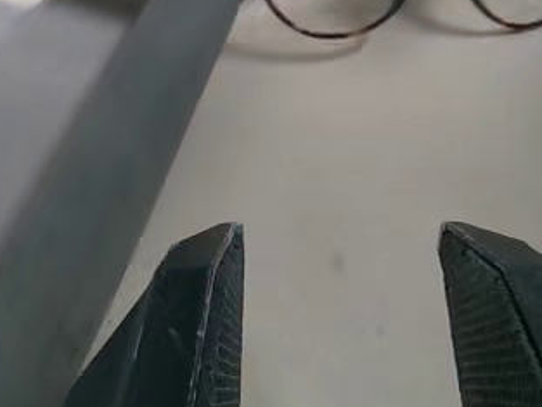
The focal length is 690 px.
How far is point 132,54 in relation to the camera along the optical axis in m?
0.162

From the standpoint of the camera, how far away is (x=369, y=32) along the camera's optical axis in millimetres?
207

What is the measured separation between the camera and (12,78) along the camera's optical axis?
0.194m

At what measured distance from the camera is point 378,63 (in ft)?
0.653

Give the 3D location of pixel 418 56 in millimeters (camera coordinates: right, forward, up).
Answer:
(43, 201, 44)

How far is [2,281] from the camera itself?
119mm

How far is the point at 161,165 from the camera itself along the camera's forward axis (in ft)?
0.529

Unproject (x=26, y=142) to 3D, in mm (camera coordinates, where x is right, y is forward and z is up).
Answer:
(-63, 179, 16)

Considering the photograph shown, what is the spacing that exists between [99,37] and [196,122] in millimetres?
47

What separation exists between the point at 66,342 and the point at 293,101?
93 mm

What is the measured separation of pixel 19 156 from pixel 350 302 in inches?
3.62

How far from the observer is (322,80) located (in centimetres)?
19.5

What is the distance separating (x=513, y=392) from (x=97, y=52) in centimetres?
16.3

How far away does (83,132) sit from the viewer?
145 millimetres

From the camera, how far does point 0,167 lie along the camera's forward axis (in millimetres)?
173

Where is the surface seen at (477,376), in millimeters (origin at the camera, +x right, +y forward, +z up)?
(25, 82, -21)

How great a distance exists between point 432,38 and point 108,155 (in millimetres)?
110
